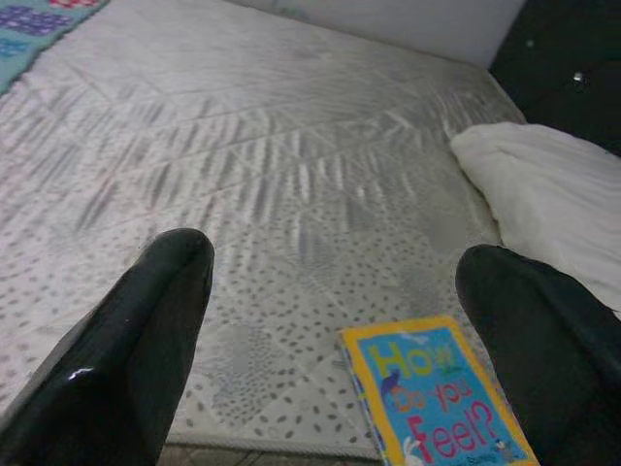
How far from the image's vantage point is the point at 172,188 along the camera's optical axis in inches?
23.13

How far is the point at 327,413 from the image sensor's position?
16.09 inches

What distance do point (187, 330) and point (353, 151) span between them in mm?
752

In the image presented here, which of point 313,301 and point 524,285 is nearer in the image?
point 524,285

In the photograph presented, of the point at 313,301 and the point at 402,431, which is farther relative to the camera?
the point at 313,301

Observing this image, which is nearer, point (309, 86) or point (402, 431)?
point (402, 431)

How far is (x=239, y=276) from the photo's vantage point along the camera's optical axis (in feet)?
1.649

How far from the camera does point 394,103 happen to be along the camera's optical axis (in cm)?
104.0

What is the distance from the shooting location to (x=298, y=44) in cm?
117.7

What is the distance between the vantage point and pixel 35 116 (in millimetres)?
633

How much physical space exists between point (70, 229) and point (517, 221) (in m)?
0.664

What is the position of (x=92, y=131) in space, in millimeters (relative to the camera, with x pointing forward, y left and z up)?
(640, 360, 164)

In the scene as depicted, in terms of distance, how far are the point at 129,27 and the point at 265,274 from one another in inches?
31.68

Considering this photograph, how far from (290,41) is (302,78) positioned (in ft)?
0.836

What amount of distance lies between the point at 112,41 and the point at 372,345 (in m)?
0.874

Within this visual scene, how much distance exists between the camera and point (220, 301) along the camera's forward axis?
47.0 centimetres

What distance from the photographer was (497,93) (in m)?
1.311

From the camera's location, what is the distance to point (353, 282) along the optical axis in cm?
54.5

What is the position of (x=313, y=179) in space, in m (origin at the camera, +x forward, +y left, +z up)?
(0.696, 0.000, 0.093)

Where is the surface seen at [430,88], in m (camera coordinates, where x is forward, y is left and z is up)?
(1.186, -0.351, 0.431)

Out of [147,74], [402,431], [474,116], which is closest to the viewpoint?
[402,431]

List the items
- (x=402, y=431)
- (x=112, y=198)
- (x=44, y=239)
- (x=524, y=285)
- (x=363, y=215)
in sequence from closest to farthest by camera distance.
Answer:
1. (x=524, y=285)
2. (x=402, y=431)
3. (x=44, y=239)
4. (x=112, y=198)
5. (x=363, y=215)

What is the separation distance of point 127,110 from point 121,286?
2.421 feet
